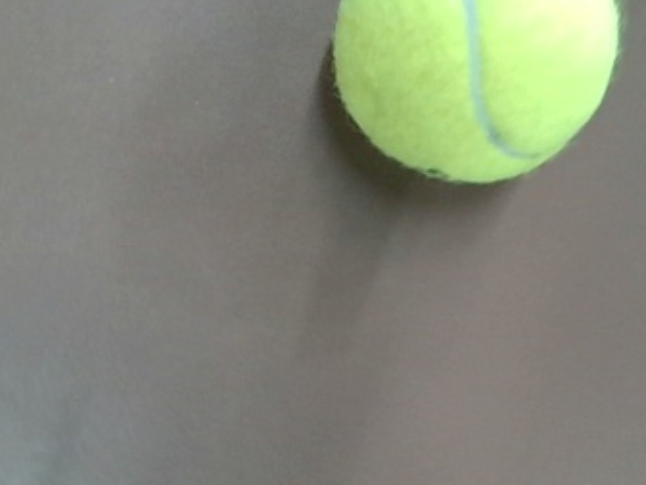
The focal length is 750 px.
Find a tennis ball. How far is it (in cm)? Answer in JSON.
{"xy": [474, 46], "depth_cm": 15.7}
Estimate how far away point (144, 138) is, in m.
0.205
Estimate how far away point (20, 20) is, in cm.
19.4
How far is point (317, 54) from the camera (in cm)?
20.9
